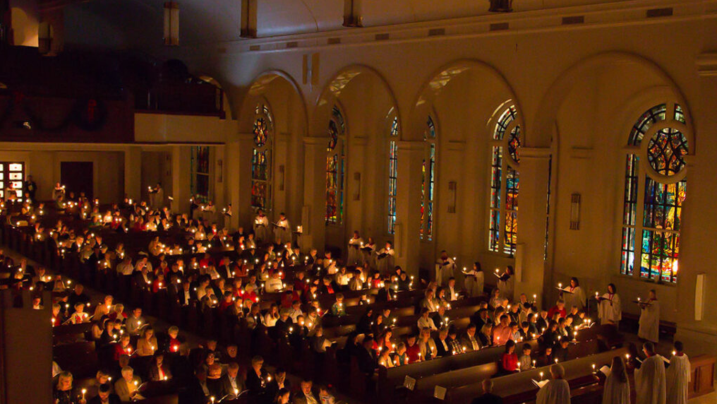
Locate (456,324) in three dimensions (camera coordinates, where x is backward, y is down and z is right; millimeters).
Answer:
(-15837, 2314, 1863)

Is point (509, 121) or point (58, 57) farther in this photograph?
point (58, 57)

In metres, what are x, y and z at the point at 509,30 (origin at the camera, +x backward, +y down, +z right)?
(-18.13, -3.68, 3.25)

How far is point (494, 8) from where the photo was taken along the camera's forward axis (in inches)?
409

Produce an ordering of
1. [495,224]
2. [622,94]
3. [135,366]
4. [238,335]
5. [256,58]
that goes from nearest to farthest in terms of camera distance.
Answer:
1. [135,366]
2. [238,335]
3. [622,94]
4. [495,224]
5. [256,58]

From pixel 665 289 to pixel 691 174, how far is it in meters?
4.01

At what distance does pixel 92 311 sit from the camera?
624 inches

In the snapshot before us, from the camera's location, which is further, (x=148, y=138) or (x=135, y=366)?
(x=148, y=138)

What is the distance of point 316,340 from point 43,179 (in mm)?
23236

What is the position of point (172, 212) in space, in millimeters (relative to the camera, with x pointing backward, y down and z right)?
(-30527, 401, -6474)

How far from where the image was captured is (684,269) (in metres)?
14.7

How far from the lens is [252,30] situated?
1461cm

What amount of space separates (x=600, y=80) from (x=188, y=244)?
36.6 feet

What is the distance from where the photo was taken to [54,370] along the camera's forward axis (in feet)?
39.5

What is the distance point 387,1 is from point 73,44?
686 inches

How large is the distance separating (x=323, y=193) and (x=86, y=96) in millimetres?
6749

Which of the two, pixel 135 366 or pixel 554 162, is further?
pixel 554 162

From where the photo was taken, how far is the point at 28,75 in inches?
995

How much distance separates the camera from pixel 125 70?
2994cm

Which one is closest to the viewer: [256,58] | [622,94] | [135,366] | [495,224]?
[135,366]

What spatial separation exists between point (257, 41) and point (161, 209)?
7903 millimetres

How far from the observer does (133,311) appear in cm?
1463

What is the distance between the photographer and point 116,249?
20876 mm
